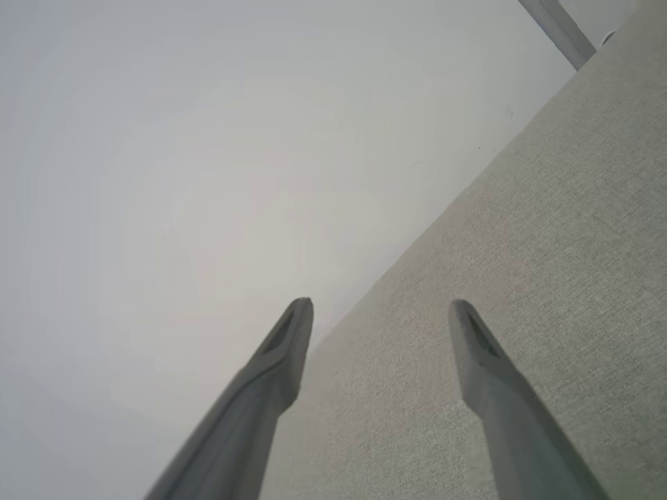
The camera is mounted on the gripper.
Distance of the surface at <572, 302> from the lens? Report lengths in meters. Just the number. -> 0.179
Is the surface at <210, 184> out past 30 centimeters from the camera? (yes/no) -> Yes
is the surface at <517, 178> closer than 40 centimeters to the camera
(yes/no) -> Yes
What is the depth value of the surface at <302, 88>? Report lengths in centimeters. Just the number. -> 46.5
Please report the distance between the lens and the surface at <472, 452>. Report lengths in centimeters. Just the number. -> 19.1
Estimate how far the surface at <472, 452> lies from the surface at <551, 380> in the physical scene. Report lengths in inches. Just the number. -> 2.5
